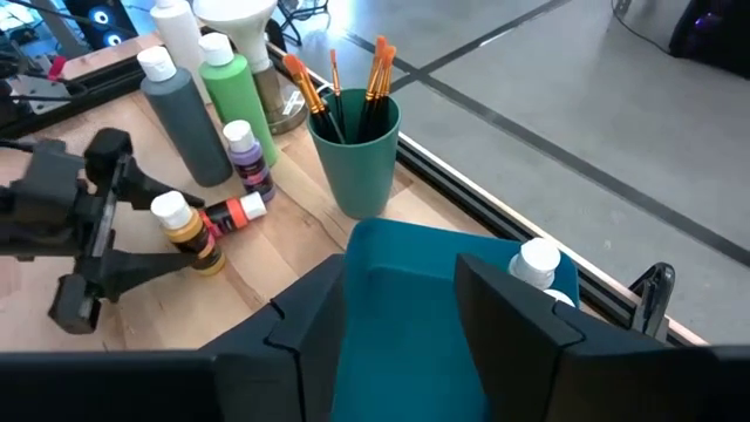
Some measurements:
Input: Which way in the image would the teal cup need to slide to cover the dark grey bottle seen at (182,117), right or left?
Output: left
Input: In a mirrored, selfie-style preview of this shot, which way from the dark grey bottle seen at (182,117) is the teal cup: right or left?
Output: left
